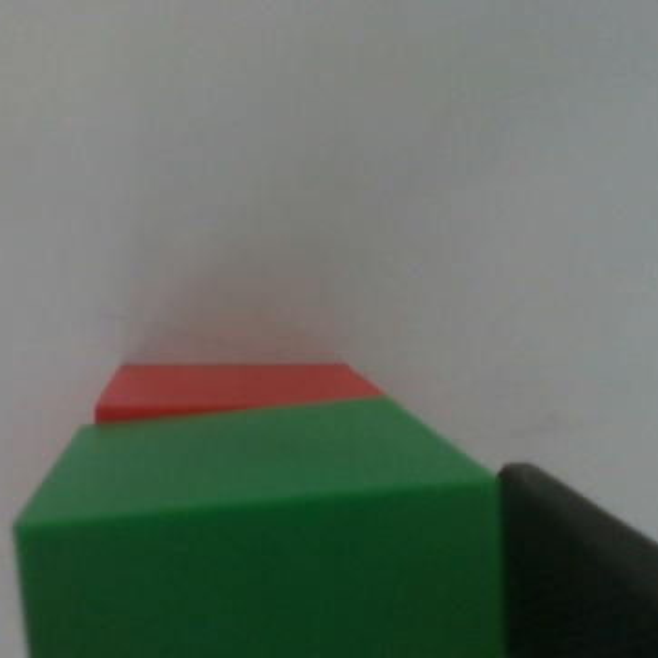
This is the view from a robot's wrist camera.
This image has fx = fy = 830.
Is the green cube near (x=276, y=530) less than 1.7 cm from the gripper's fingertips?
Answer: No.
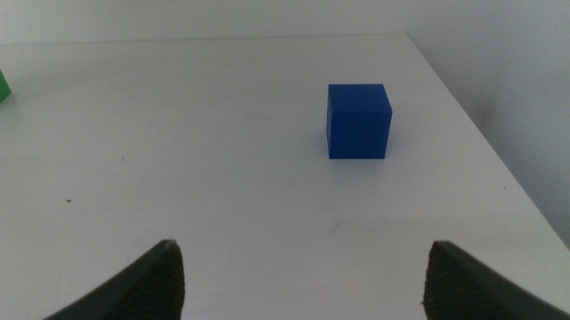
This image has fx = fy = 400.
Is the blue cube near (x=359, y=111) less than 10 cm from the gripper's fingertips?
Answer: No.
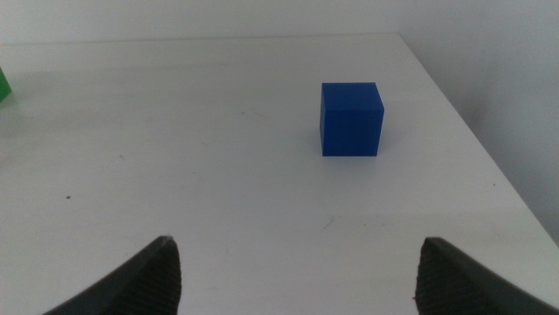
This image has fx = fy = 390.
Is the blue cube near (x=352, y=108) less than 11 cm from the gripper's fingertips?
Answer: No.
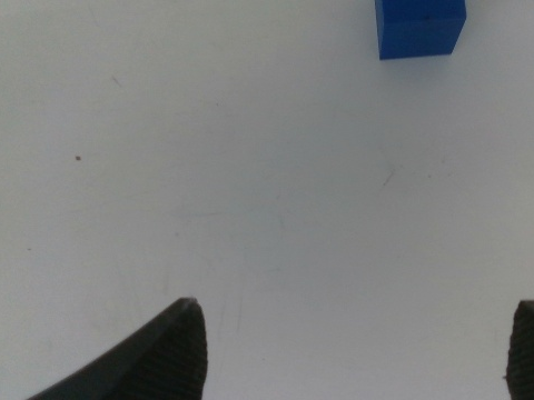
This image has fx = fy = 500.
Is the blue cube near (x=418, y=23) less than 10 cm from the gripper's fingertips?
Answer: No.
